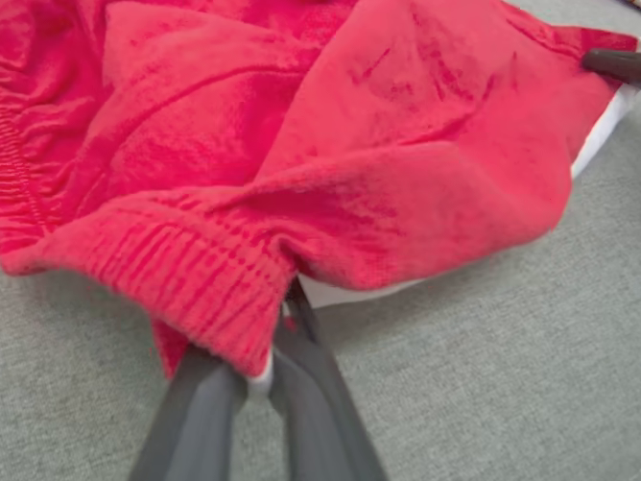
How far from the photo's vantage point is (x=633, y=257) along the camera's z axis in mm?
213

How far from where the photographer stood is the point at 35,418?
10.3 centimetres

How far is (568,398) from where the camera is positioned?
0.165 m

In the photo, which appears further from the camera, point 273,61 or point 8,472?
point 273,61

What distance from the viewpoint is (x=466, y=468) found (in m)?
0.139

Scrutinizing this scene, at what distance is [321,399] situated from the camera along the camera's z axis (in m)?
0.071

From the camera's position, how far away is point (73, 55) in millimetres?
153

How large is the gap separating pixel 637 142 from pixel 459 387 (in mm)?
195

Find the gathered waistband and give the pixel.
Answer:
(205,274)

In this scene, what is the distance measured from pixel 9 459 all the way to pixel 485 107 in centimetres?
21.1

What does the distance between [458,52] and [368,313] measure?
111 millimetres

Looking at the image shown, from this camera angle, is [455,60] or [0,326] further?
[455,60]

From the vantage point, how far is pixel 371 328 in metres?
0.150

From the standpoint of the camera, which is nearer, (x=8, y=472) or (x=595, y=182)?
(x=8, y=472)

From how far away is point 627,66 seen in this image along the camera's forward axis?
10.42 inches

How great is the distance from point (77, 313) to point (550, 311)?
159 mm

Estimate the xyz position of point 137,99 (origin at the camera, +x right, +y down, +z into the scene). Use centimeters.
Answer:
(-5.1, -4.0, 12.5)

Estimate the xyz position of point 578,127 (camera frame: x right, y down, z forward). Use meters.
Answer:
(0.121, -0.054, 0.243)
